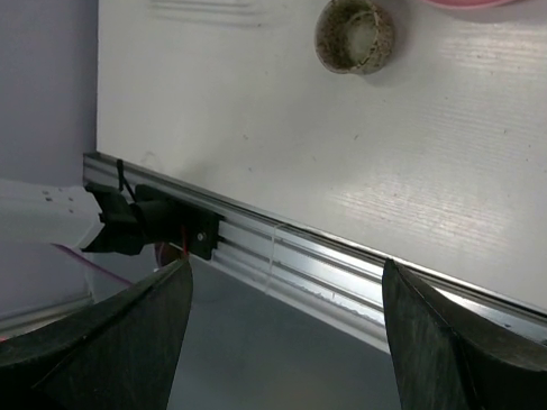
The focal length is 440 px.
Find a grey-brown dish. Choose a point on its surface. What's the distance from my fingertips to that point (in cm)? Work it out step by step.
Where the fingertips would meet: pixel (284, 271), depth ≈ 14.9 cm
Grey-brown dish: pixel (355, 30), depth ≈ 43.7 cm
Ahead = object depth − fingertip depth = 43.7 − 14.9 = 28.8 cm
Right of the fingertips ≈ 6.0 cm
Down from the fingertips ≈ -20.3 cm
Straight-line distance = √(ahead² + right² + down²) = √(28.8² + 6.0² + (-20.3)²) = 35.7 cm
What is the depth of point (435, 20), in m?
0.392
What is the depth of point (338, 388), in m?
0.511
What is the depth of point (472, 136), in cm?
38.4
